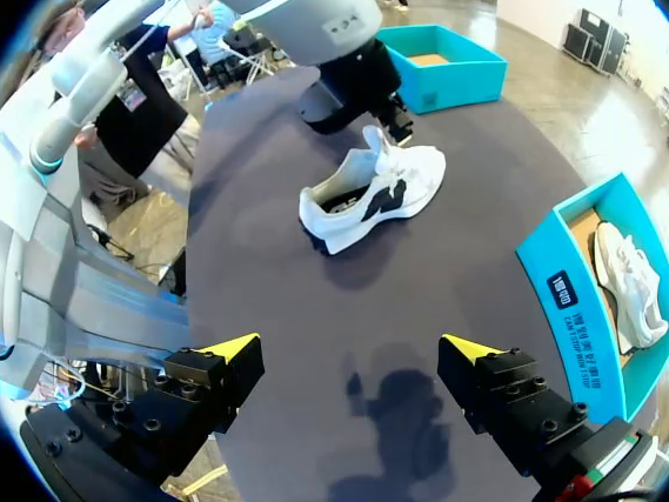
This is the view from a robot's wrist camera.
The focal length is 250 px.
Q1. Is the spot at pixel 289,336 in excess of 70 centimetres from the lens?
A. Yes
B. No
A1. B. No

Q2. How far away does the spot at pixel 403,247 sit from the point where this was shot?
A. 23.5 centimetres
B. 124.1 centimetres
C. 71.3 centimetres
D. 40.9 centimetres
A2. D. 40.9 centimetres

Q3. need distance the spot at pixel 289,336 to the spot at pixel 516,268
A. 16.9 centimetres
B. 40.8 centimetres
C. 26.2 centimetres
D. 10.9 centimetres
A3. B. 40.8 centimetres

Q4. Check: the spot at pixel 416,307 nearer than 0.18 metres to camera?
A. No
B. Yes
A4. A. No

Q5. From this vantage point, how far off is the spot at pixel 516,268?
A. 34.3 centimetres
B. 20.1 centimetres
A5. A. 34.3 centimetres

